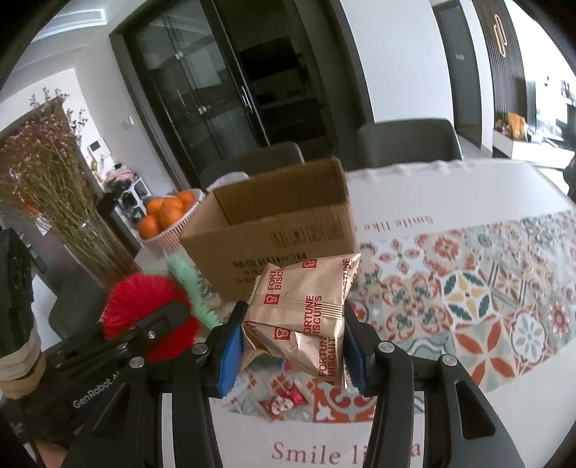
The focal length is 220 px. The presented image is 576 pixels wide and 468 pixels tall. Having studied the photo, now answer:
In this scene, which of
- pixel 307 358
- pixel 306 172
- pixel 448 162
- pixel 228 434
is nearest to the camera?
pixel 307 358

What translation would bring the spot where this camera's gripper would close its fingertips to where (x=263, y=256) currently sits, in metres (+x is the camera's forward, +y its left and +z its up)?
(0.152, 0.037, 0.025)

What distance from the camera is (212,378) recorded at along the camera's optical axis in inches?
2.51

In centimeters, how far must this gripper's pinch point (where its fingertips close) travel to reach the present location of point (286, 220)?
12.7

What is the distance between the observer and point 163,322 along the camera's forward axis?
0.121 meters

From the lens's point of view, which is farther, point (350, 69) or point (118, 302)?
point (350, 69)

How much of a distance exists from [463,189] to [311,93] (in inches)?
117.72

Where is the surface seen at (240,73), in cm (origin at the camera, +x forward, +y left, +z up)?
(108.3, 32.9, 112.6)

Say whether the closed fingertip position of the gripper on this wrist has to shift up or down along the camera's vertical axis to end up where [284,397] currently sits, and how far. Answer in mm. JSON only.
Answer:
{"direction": "down", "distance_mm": 140}

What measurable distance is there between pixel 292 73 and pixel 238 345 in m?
3.402

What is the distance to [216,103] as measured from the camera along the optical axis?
125.2 centimetres

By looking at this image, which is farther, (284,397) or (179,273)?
(284,397)

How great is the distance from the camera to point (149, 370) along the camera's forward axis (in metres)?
0.062

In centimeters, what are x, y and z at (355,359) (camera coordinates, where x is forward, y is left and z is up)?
(7.5, -2.4, -4.3)

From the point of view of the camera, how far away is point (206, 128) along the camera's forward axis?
4.548 ft

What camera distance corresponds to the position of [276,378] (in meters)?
0.257

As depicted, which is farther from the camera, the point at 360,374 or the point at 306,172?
the point at 306,172

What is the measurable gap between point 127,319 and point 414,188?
1.859 ft

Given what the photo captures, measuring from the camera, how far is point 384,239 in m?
0.378

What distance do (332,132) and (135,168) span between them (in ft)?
5.477

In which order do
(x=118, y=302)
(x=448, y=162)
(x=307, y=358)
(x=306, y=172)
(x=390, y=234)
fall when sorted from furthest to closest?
(x=448, y=162), (x=390, y=234), (x=306, y=172), (x=118, y=302), (x=307, y=358)

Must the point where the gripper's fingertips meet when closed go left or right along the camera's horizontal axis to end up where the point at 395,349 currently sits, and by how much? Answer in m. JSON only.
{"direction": "right", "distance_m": 0.038}

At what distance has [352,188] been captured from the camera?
0.532m

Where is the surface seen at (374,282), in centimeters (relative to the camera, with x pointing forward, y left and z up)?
(32.1, -12.7, -5.3)

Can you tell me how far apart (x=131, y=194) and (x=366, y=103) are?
1872 millimetres

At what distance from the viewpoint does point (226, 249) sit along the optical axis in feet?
0.913

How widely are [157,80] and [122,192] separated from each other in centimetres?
94.6
